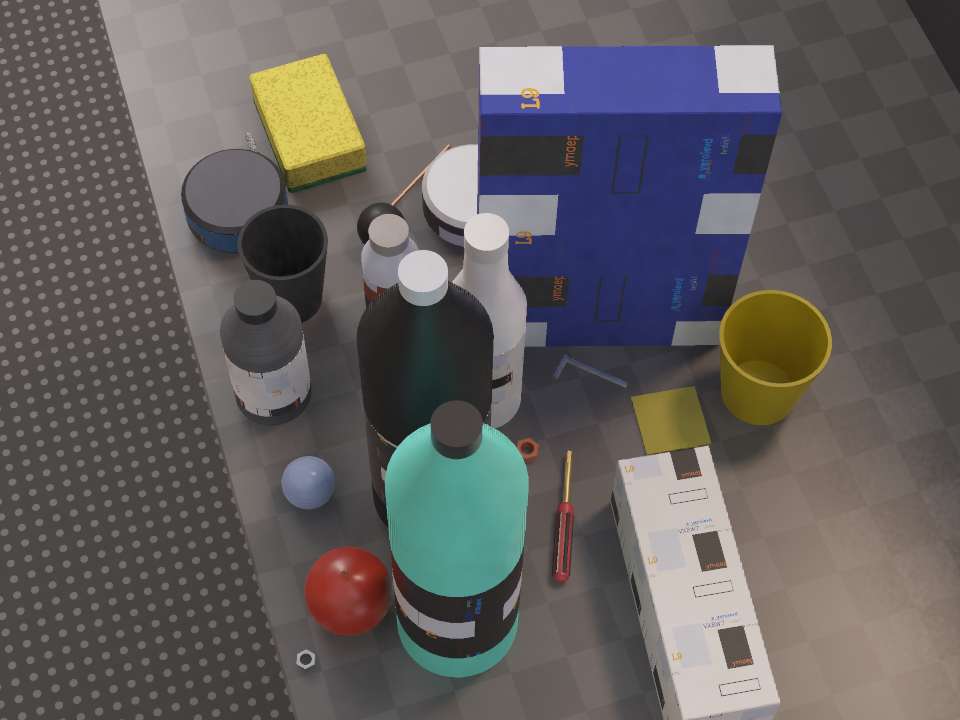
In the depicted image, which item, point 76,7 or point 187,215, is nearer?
point 187,215

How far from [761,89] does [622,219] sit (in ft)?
0.483

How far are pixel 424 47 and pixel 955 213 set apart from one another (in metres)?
0.479

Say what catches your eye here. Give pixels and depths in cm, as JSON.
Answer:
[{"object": "cup", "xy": [287, 253], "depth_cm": 136.5}, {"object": "hex key", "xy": [586, 368], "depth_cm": 134.5}]

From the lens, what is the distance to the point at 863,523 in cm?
128.6

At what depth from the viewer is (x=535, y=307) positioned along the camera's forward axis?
1.306 m

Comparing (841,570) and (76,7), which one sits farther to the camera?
(76,7)

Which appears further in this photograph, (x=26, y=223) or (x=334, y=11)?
(x=26, y=223)

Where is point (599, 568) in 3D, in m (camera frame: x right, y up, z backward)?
(0.089, -0.155, -1.266)

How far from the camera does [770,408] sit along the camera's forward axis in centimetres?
129.0

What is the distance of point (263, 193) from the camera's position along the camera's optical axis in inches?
54.61

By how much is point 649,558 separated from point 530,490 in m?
0.138

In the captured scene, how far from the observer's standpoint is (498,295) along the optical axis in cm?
117.8

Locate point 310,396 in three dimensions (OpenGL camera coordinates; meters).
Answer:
(-0.132, -0.029, -1.333)

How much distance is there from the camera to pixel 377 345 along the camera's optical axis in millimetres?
1069

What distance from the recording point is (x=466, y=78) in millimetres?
1492

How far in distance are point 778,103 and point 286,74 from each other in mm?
501

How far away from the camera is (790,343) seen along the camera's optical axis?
1320 mm
